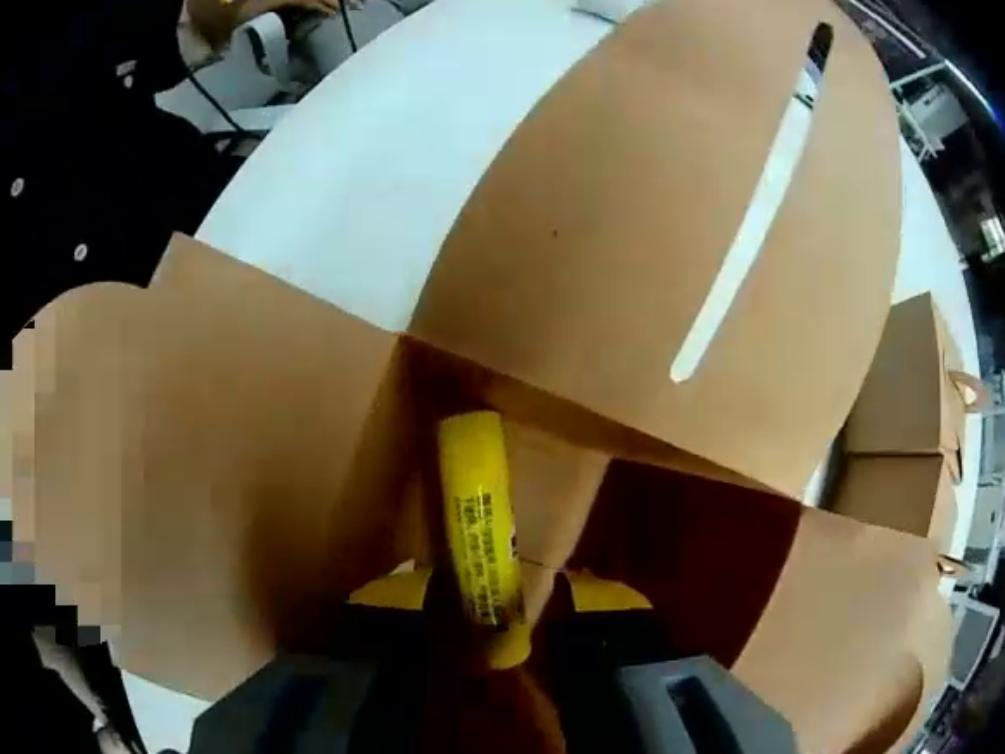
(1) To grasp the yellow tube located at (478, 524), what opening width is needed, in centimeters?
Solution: Approximately 2.2 centimeters.
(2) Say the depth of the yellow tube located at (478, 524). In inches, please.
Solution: Approximately 4.2 inches.
